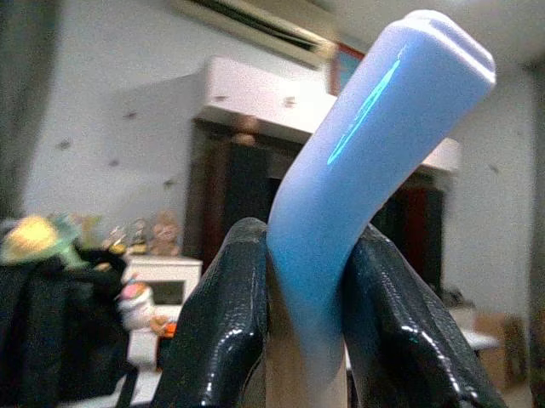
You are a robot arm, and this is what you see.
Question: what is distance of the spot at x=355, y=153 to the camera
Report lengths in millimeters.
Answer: Approximately 69 mm.

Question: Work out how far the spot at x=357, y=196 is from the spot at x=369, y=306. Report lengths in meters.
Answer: Approximately 0.022 m.

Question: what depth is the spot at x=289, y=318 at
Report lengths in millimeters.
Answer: Approximately 80 mm.

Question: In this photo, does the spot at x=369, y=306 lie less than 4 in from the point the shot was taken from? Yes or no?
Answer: Yes.

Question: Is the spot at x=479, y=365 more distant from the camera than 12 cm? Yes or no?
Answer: No.

